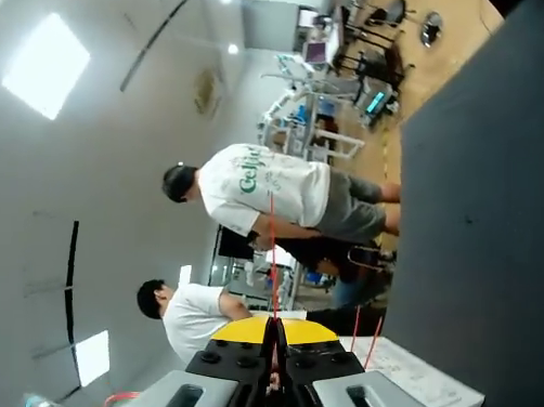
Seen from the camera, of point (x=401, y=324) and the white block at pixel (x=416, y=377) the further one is point (x=401, y=324).
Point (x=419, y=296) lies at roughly 29.8cm from the camera.
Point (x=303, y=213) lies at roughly 105.8cm from the camera.
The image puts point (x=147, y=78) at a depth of 196.2cm.
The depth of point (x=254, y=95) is 474.9cm.
